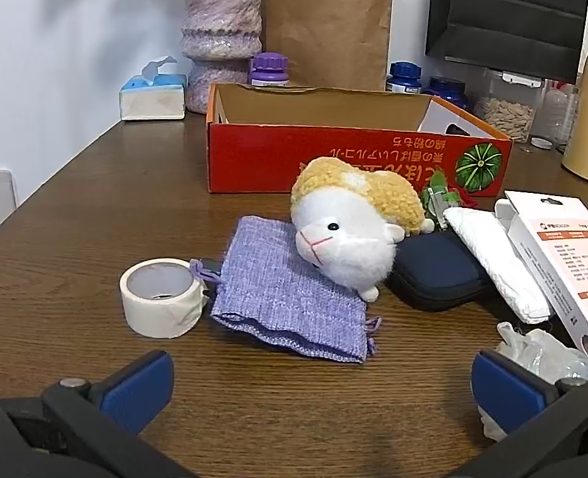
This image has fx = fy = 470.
farther object (the point at (226, 100) | the point at (553, 151)): the point at (553, 151)
sensor-to-point at (261, 223) distance: 35.9 centimetres
viewer distance to the point at (387, 160): 46.1 centimetres
closest between the point at (62, 147) and the point at (89, 305): the point at (89, 305)
the point at (453, 420) distance from lens: 22.2 centimetres
